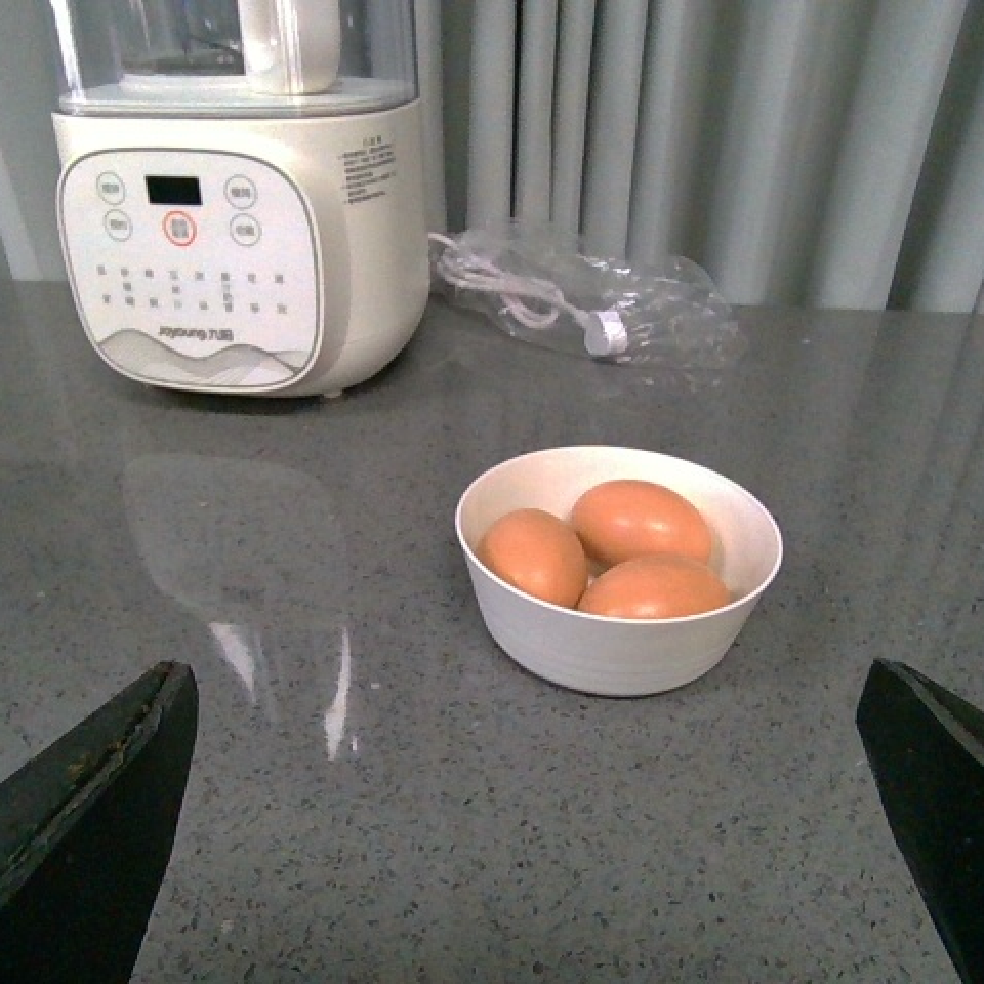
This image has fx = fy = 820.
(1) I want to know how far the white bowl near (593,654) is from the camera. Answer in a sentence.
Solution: The depth of the white bowl near (593,654) is 27.0 cm.
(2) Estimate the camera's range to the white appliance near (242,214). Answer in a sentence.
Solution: Along the camera's viewing axis, the white appliance near (242,214) is 41.9 cm out.
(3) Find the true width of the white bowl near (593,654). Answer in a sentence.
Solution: Edge to edge, the white bowl near (593,654) spans 10.6 cm.
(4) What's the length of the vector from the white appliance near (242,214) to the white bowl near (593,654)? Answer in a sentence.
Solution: The white appliance near (242,214) and the white bowl near (593,654) sit about 29.2 cm from each other.
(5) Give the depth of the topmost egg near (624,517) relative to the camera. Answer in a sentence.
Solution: The range from the camera to the topmost egg near (624,517) is 32.4 cm.
